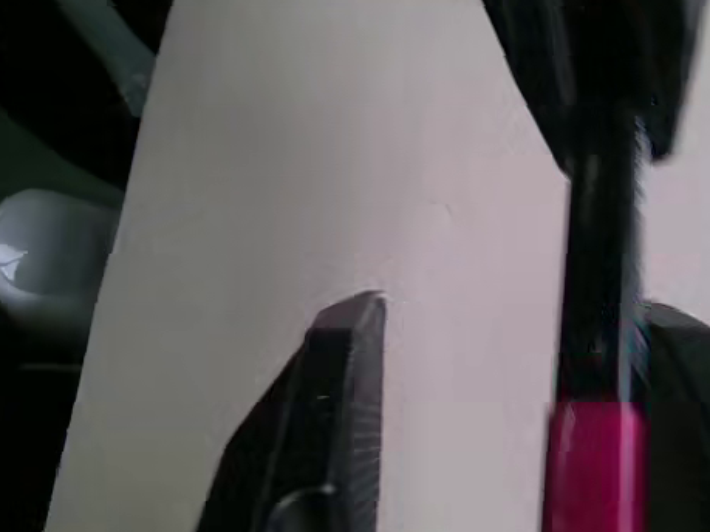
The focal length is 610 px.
Query: Along the viewing direction, how far away is the surface at (337, 331)?
a. 7.9 cm
b. 3.7 cm
c. 16.7 cm
d. 35.5 cm
Result: a
Query: How far back from the lens is the surface at (177, 341)?
a. 134.4 cm
b. 67.5 cm
c. 33.9 cm
d. 17.0 cm
Result: d
Query: How far is the surface at (81, 266) from where the picture was taken?
a. 34.7 cm
b. 20.4 cm
Result: a
Query: How far off is the surface at (310, 16) from whoever took this picture?
a. 32.1 cm
b. 21.8 cm
c. 69.3 cm
d. 47.2 cm
Result: b
Query: Distance of the surface at (426, 517) from the lens?
a. 3.2 cm
b. 6.4 cm
c. 13.0 cm
Result: c
